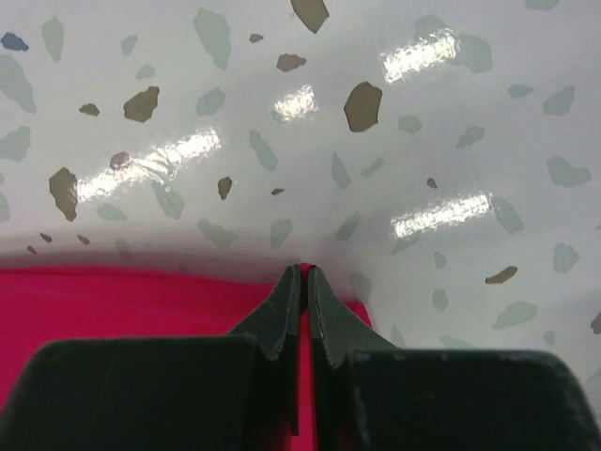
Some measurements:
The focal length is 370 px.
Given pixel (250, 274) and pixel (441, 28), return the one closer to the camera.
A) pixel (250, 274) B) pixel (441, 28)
B
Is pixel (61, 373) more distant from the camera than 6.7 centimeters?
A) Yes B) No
B
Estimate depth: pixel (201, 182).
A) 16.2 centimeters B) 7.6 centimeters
A
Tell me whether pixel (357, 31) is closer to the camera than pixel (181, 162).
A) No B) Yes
B
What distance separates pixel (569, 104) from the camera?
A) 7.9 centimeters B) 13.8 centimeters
B
